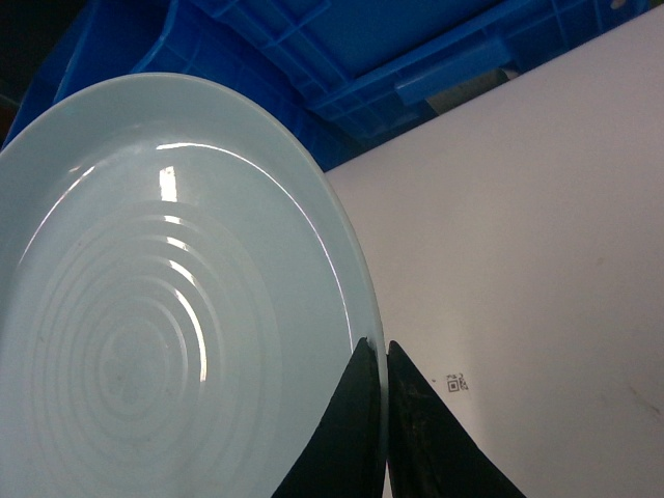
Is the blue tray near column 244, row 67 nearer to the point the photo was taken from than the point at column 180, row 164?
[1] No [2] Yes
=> 1
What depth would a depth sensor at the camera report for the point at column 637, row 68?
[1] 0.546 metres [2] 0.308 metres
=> 2
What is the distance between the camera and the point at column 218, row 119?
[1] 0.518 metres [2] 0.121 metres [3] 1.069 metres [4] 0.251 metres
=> 2
